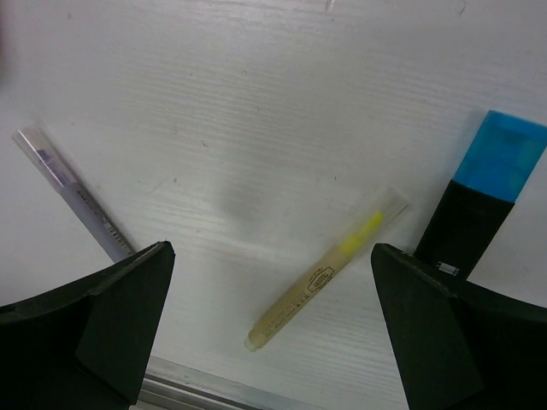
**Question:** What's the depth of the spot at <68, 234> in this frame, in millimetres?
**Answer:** 202 millimetres

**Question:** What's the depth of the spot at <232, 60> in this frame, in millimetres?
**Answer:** 158 millimetres

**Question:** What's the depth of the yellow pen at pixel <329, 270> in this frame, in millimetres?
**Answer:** 174 millimetres

